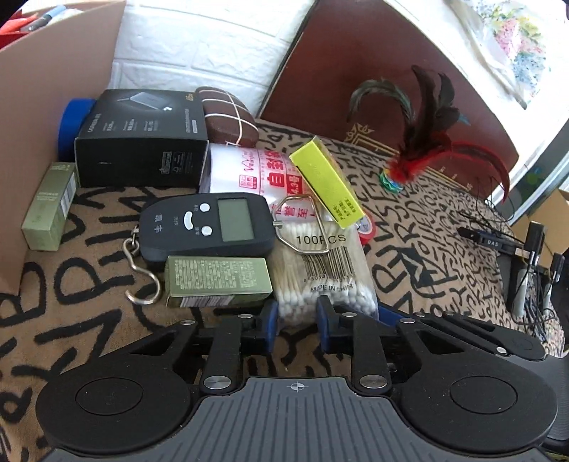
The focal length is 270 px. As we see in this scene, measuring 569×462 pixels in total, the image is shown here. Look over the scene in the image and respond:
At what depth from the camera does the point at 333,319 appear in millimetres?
113

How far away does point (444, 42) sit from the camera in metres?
0.32

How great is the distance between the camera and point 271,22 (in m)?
0.26

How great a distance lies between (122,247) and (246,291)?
85 mm

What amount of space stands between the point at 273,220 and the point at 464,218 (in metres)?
0.51

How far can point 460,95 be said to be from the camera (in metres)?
0.40

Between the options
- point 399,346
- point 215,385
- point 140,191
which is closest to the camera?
point 215,385

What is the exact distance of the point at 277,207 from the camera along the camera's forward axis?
19.5cm

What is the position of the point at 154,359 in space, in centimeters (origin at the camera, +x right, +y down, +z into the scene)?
(-4.2, 3.5, 6.6)

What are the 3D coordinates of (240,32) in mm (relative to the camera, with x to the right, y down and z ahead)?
(-70, -269, 259)

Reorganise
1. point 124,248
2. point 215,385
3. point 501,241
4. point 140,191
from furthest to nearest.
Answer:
point 501,241 → point 140,191 → point 124,248 → point 215,385

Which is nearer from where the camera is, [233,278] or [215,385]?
[215,385]

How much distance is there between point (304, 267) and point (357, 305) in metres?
0.04

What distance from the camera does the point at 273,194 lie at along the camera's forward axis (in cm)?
20.2

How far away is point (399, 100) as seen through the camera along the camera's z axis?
31.4 cm

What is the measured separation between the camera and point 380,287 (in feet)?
0.78

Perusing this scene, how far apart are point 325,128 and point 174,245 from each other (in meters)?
0.35

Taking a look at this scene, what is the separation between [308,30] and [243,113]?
0.534 ft

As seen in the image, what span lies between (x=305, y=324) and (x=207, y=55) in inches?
13.27

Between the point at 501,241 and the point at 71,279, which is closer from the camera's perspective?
the point at 71,279

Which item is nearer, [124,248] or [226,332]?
[226,332]

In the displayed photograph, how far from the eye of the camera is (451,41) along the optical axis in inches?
12.51

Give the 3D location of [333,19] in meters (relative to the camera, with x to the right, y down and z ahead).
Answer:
(0.051, -0.297, 0.259)
